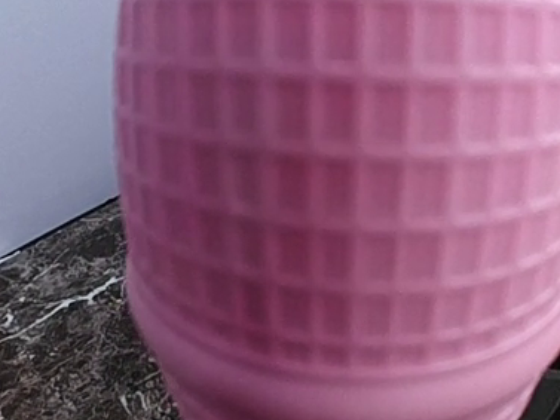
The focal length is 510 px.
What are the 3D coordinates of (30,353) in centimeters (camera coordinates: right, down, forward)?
(-25.1, 14.1, 45.5)

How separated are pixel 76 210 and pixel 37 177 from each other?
108 millimetres

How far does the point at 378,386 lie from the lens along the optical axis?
4.9 cm

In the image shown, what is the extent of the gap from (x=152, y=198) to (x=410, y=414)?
36 millimetres

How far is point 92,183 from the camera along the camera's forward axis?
779 millimetres

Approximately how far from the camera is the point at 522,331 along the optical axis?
5.0 cm

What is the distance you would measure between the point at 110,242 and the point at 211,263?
66.0 cm

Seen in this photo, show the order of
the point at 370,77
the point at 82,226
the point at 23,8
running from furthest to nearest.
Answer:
the point at 82,226
the point at 23,8
the point at 370,77

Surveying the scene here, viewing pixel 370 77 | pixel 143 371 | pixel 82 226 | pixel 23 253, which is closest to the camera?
pixel 370 77

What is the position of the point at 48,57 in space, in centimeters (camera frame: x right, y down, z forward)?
(-31.6, -20.5, 62.2)

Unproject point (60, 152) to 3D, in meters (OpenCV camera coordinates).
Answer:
(-0.321, -0.084, 0.695)

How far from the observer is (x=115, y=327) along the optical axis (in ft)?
1.69

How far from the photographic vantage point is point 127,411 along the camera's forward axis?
16.26 inches

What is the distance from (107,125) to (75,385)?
0.46 meters

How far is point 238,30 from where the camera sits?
0.04 meters

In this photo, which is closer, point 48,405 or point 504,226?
point 504,226

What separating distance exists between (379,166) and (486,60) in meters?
0.01

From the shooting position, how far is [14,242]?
0.65 m

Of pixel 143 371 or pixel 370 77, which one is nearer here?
pixel 370 77

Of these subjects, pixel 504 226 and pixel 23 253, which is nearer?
pixel 504 226

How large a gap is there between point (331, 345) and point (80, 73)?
73.4cm

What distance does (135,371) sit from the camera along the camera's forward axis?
462 mm

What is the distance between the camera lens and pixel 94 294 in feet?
1.84
